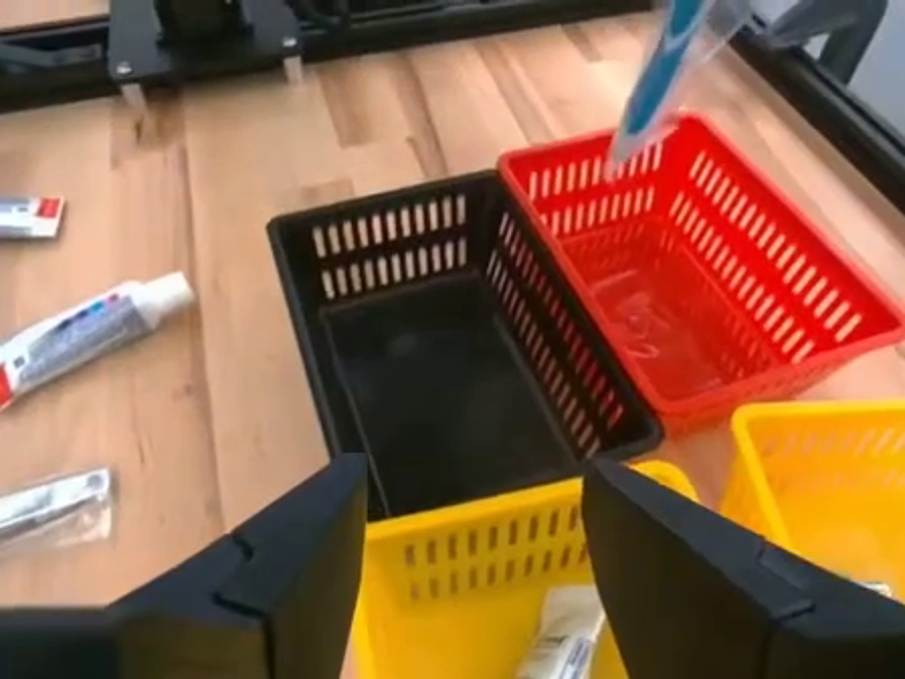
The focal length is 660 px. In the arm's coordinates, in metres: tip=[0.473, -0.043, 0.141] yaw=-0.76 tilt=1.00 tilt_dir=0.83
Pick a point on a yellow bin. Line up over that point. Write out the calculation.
Yellow bin: at (491, 605)
Where the gripper would land: (468, 676)
Gap right in the image: about 0.009 m
Gap up in the image: about 0.024 m
Image right, in the arm's axes = (cos(yaw), sin(yaw)) = (cos(-0.76), sin(-0.76)) = (0.725, -0.689)
Image up, in the arm's axes = (-sin(yaw), cos(yaw)) = (0.689, 0.725)
Move = gap right * image right + gap up * image up = 0.009 * (0.725, -0.689) + 0.024 * (0.689, 0.725) = (0.023, 0.011) m
Target = tip + move = (0.473, -0.043) + (0.023, 0.011) = (0.496, -0.032) m
Distance to move = sqrt(0.023^2 + 0.011^2) = 0.025 m
Lined up already (within 0.02 m)? 0.025 >= 0.02, so no
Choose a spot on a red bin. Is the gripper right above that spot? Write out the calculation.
Red bin: at (706, 263)
Where the gripper would land: (468, 676)
Gap right in the image: about 0.126 m
Gap up in the image: about 0.193 m
Image right, in the arm's axes = (cos(yaw), sin(yaw)) = (cos(-0.76), sin(-0.76)) = (0.725, -0.689)
Image up, in the arm's axes = (-sin(yaw), cos(yaw)) = (0.689, 0.725)
Move = gap right * image right + gap up * image up = 0.126 * (0.725, -0.689) + 0.193 * (0.689, 0.725) = (0.224, 0.053) m
Target = tip + move = (0.473, -0.043) + (0.224, 0.053) = (0.697, 0.010) m
Distance to move = sqrt(0.224^2 + 0.053^2) = 0.230 m
Lined up (within 0.02 m)? 0.230 >= 0.02, so no
